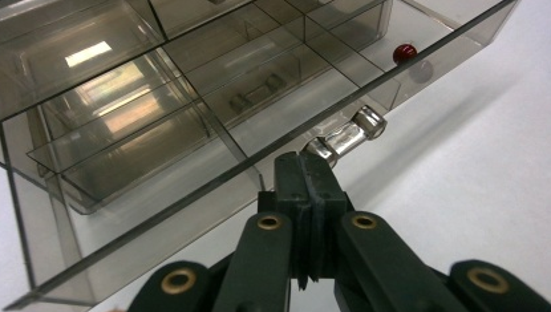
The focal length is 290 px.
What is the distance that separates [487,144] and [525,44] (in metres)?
0.108

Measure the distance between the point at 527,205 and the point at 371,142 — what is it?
0.080 meters

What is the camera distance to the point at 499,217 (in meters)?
0.138

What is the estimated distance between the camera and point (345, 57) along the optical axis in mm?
217

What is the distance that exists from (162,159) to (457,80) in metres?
0.202

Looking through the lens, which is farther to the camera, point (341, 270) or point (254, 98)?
point (254, 98)

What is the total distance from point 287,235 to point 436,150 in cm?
13.5

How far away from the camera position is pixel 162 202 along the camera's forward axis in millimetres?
162

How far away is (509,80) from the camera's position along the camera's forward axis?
0.627ft

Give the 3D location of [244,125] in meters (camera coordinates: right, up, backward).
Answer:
(-0.020, 0.020, -0.188)

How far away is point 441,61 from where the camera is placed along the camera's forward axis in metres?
0.128

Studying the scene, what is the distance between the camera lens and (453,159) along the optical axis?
0.160m

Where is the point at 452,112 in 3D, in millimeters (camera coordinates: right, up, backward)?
(111, 27, -180)

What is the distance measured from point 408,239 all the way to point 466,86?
121 millimetres

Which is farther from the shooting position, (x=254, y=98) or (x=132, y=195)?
(x=254, y=98)

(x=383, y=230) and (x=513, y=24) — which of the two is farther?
(x=513, y=24)

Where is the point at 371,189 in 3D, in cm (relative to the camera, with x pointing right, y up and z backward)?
(5.1, -1.8, -15.4)

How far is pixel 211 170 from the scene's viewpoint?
0.563 ft

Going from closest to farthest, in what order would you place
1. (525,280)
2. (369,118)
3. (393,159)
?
(369,118) < (525,280) < (393,159)

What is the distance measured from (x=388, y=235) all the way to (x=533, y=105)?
0.180 metres

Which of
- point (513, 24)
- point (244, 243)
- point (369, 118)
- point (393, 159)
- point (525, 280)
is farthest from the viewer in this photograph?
point (513, 24)

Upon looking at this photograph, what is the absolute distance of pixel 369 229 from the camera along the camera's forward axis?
67 millimetres

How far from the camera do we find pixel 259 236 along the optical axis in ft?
0.211
